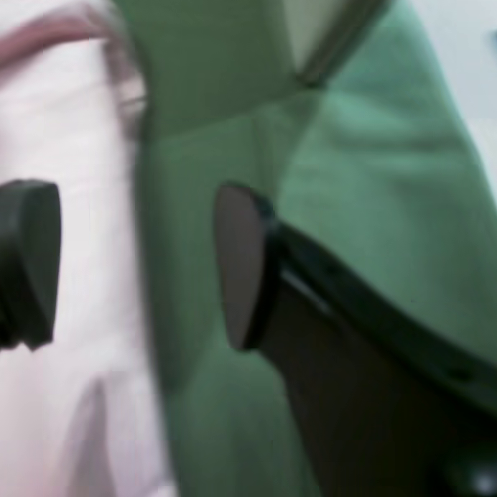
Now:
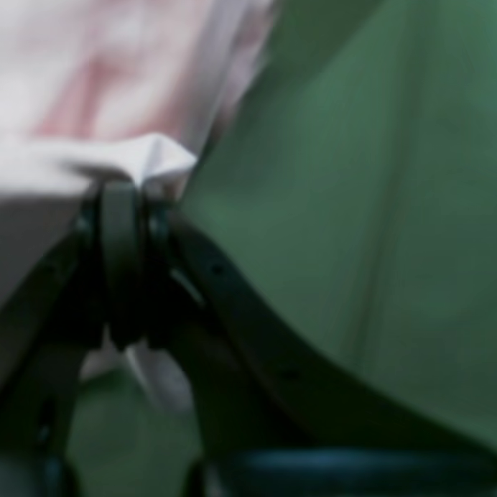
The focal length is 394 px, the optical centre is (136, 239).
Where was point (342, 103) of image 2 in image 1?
[222, 411]
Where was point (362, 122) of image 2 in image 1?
[248, 429]
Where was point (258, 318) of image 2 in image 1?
on the gripper
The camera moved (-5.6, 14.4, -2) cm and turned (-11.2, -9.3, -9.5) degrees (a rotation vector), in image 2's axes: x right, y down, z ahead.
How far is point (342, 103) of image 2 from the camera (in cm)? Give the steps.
Match in image 1: (222, 411)
Lens distortion: small
Corrected for the turn = (222, 411) rotated by (11.2, 9.3, 9.5) degrees = (260, 347)
Disparity in y = 347 - 103 = 244 px
Pixels from centre = 347 - 239 = 108 px
Depth = (focal length × move down - pixels from centre × move ahead) / disparity = (394 × 14.4 - 108 × (-2)) / 244 = (5673.6 - (-216)) / 244 = 5889.6 / 244 = 24.1 cm
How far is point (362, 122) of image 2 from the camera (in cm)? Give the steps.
Match in image 1: (248, 429)
Lens distortion: small
Corrected for the turn = (248, 429) rotated by (11.2, 9.3, 9.5) degrees = (282, 369)
Disparity in y = 369 - 122 = 247 px
Pixels from centre = 369 - 239 = 130 px
Depth = (focal length × move down - pixels from centre × move ahead) / disparity = (394 × 14.4 - 130 × (-2)) / 247 = (5673.6 - (-260)) / 247 = 5933.6 / 247 = 24.0 cm
